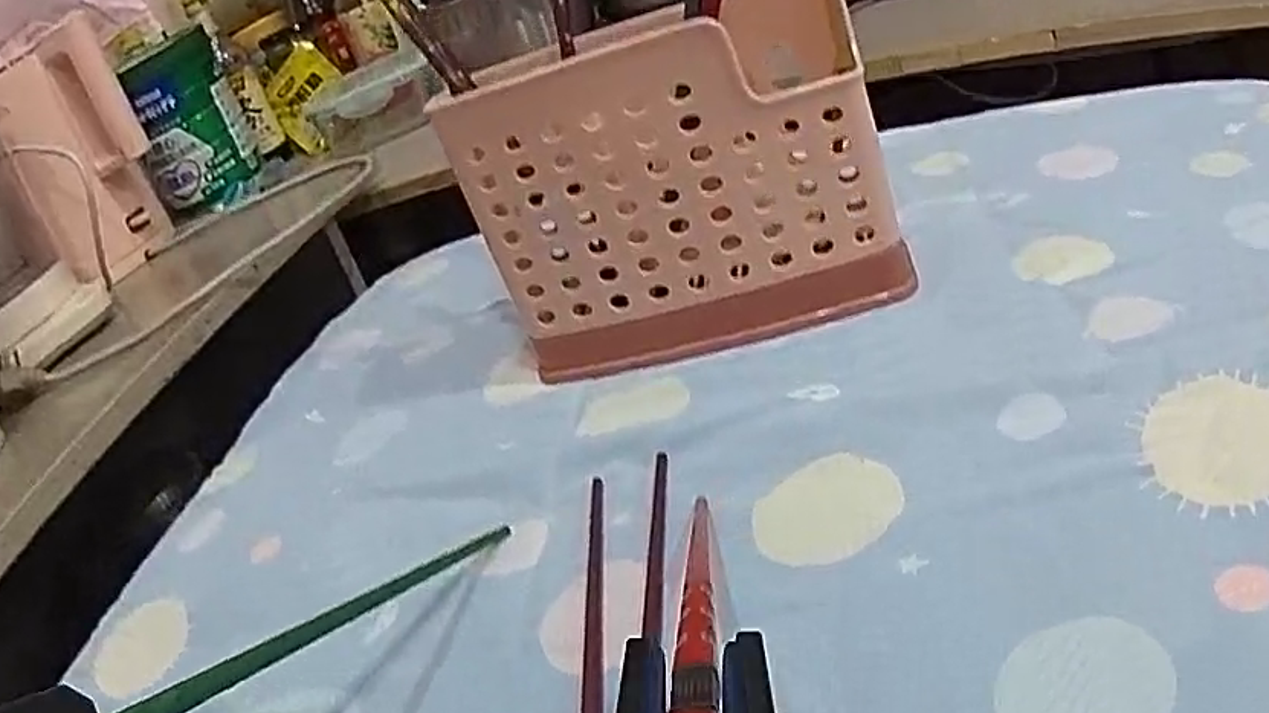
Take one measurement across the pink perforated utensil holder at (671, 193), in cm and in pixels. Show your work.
Real size ≈ 17.9 cm
Edges: (486, 240), (874, 127)
Size in pixels = √((874 - 486)² + (240 - 127)²) = 404 px
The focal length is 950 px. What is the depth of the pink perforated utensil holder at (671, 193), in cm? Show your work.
Distance = focal length · real size / size in pixels = 950 · 17.9 / 404 = 42.1 cm
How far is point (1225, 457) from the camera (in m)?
0.272
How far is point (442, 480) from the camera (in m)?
0.413
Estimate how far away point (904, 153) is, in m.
0.555
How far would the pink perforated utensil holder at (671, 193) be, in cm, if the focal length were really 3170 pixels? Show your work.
Distance = focal length · real size / size in pixels = 3170 · 17.9 / 404 = 140.5 cm
